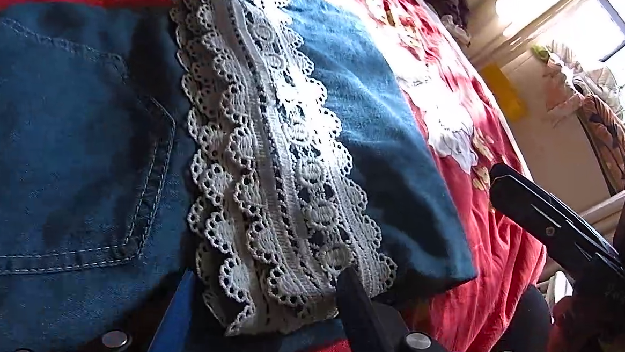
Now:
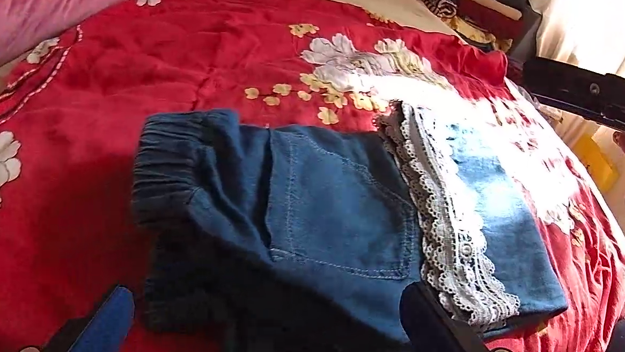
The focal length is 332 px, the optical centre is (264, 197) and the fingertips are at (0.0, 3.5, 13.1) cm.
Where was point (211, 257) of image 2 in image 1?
out of view
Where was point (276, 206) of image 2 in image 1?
out of view
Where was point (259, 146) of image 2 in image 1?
out of view
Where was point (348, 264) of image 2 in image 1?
[8, 247]
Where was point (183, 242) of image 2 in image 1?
out of view
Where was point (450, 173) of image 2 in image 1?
[279, 50]
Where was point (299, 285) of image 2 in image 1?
out of view
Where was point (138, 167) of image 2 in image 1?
out of view
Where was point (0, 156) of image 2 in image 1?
out of view
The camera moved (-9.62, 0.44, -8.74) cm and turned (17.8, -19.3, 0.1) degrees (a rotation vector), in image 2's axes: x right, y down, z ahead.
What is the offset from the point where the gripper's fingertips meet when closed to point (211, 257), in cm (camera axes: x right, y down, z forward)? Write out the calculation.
Same point in image 1: out of view, so can't triangulate
Depth ≈ 15.4 cm
Right of the camera = (x − centre x) × depth / focal length = (211 − 264) × 15.4 / 332 = -2.5 cm
Down from the camera = (y − centre y) × depth / focal length = (257 − 197) × 15.4 / 332 = 2.8 cm
Offset = (right, down, depth) − fingertips = (-2.5, 2.8, 15.4) − (0.0, 3.5, 13.1) = (-2.5, -0.7, 2.3) cm
Is that point where the fingertips would close? no
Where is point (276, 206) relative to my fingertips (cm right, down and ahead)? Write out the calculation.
Same point in image 1: out of view, so can't triangulate
Depth ≈ 17.5 cm
Right of the camera = (x − centre x) × depth / focal length = (276 − 264) × 17.5 / 332 = 0.6 cm
Down from the camera = (y − centre y) × depth / focal length = (206 − 197) × 17.5 / 332 = 0.5 cm
Offset = (right, down, depth) − fingertips = (0.6, 0.5, 17.5) − (0.0, 3.5, 13.1) = (0.6, -3.0, 4.4) cm
Is that point where the fingertips would close? no
